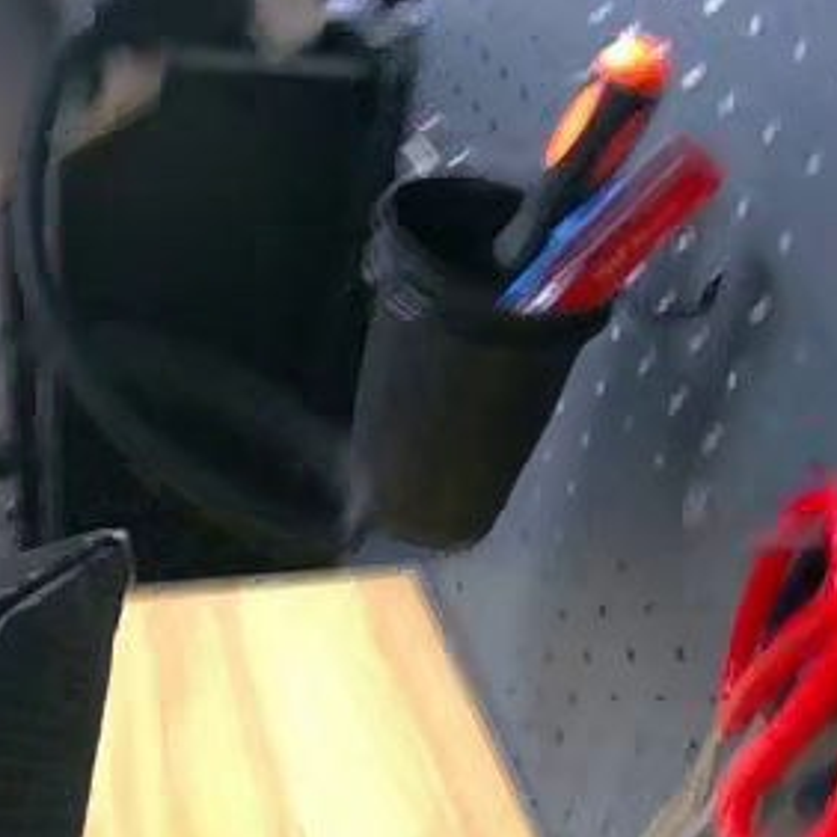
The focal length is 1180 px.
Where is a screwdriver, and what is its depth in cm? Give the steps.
Location: (601, 129)
Opposite edges: (518, 268), (652, 40)
Size in pixels = √((652 - 518)² + (268 - 40)²) = 264 px
Real size ≈ 7.8 cm
Distance from the camera = focal length × real size / size in pixels = 1180 × 7.8 / 264 = 34.9 cm
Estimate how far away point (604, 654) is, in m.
0.460
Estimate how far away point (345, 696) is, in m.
0.578
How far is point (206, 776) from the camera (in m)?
0.522
